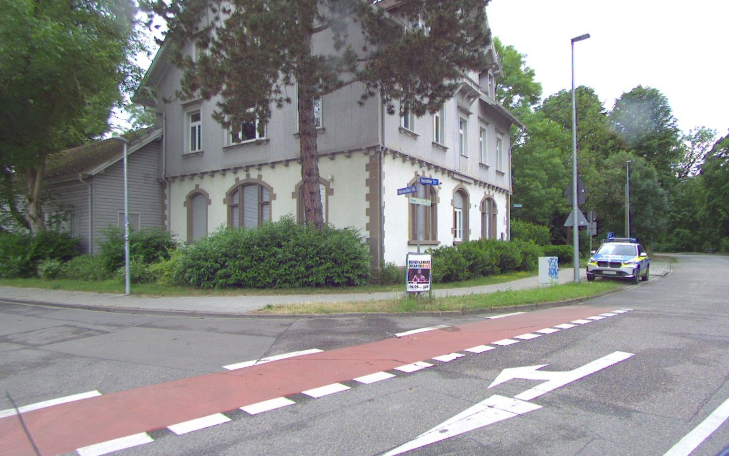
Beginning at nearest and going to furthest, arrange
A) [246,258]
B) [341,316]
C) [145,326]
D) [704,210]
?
[145,326] < [341,316] < [246,258] < [704,210]

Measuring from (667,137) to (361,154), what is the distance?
53.1 metres

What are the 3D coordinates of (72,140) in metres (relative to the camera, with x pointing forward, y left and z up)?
(34.30, 22.23, 6.43)

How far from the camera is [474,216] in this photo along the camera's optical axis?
2493 centimetres

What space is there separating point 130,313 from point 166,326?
2426mm

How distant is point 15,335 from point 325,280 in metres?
8.01

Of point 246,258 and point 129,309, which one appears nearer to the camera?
point 129,309

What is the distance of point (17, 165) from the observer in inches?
740

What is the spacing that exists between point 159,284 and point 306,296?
551 cm

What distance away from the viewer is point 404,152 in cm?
1806

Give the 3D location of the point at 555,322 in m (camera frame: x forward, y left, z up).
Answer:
(8.90, -3.60, -1.72)

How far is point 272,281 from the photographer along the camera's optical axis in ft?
45.2

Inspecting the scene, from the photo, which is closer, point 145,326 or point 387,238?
point 145,326

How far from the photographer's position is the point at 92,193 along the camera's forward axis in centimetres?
2069

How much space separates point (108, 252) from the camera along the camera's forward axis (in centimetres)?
1636

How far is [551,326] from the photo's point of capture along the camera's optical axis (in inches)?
332

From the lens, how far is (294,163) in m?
18.8

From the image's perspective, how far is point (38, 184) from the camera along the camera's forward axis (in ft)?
64.5

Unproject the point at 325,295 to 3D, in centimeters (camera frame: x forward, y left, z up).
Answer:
(1280, 110, -179)

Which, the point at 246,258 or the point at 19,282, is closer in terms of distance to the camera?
the point at 246,258

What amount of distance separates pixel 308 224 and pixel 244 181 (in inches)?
280

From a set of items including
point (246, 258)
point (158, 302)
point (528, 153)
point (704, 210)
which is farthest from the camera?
point (704, 210)

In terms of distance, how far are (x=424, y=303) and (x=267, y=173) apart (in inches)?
436
